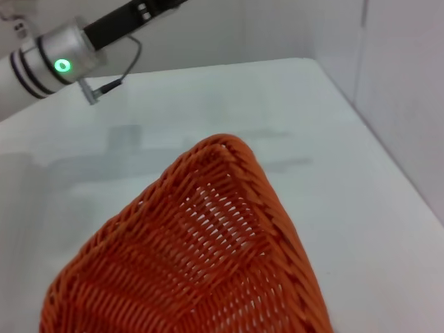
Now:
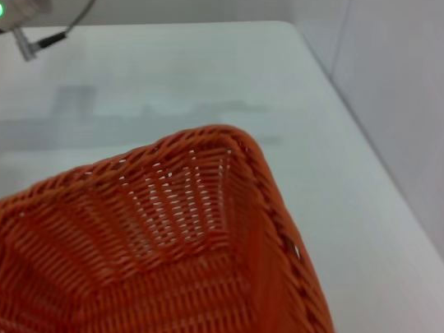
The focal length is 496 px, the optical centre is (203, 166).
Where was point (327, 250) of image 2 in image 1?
[357, 253]
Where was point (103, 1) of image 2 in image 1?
[145, 50]
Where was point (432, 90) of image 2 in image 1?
[440, 106]
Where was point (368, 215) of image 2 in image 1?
[394, 222]
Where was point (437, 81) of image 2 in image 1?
[443, 99]
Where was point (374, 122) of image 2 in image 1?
[395, 139]
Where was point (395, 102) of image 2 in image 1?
[410, 120]
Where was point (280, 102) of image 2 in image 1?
[309, 127]
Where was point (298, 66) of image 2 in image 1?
[323, 94]
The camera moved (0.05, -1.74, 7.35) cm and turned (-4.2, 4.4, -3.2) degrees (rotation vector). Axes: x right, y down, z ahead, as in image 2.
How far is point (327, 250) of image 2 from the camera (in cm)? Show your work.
In image 1: (357, 253)
Lens distortion: small
Corrected for the turn = (357, 253) rotated by (4.2, -4.4, 3.2) degrees = (311, 222)
Parallax in y = 222 - 250 = -28 px
Pixels from centre = 222 - 166 = 56 px
Depth = (focal length * move down - pixels from centre * move ahead) / parallax = (496 * (-1.74) - 56 * 7.35) / (-28) = (-863.04 - 411.6) / (-28) = -1274.64 / (-28) = 45.5 cm
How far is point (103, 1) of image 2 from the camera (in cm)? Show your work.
In image 1: (145, 50)
Lens distortion: small
Corrected for the turn = (145, 50) rotated by (4.2, -4.4, 3.2) degrees = (112, 5)
Parallax in x = 112 - 103 = 9 px, too small to triangulate
Depth by eye ≈ 85.0 cm
